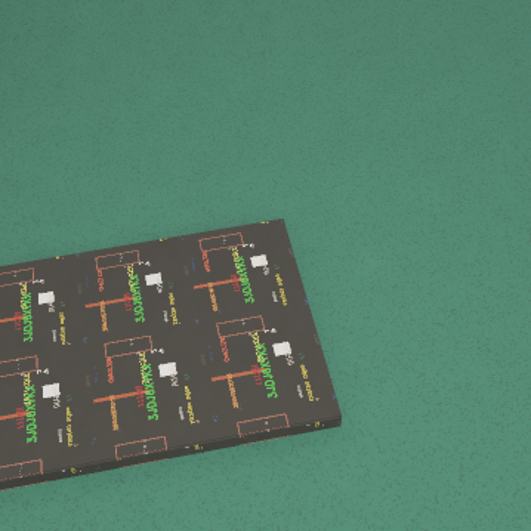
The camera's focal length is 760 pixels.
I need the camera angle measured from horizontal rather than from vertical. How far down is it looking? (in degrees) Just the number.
51
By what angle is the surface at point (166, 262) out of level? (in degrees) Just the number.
0
